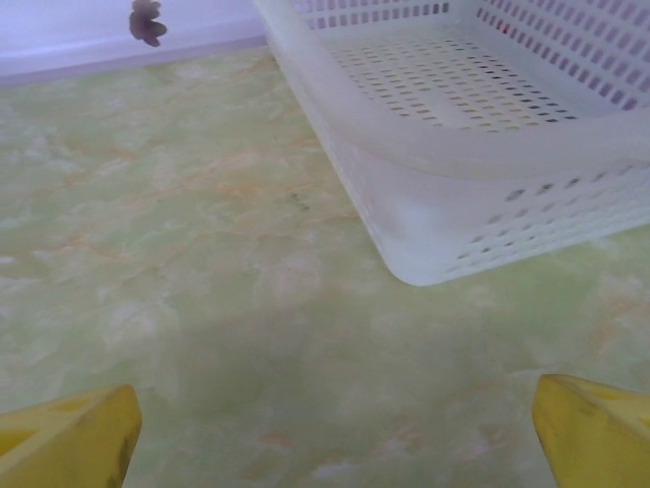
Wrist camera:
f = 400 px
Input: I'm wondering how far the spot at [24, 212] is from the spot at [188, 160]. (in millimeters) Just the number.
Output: 99
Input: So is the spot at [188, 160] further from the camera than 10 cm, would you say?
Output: Yep
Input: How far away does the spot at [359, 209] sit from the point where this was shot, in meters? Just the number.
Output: 0.201
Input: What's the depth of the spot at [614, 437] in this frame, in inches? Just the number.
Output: 2.7
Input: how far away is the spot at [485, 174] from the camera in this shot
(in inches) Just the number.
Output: 3.4
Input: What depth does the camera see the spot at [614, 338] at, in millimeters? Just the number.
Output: 168
